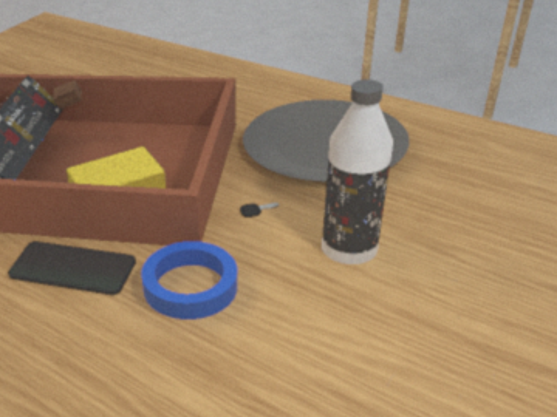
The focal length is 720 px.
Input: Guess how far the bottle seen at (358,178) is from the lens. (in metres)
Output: 0.774 meters.
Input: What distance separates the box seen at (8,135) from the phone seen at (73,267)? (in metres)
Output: 0.232 meters.
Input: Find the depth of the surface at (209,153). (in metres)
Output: 0.888 meters.
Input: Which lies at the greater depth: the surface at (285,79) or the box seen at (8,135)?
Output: The surface at (285,79).
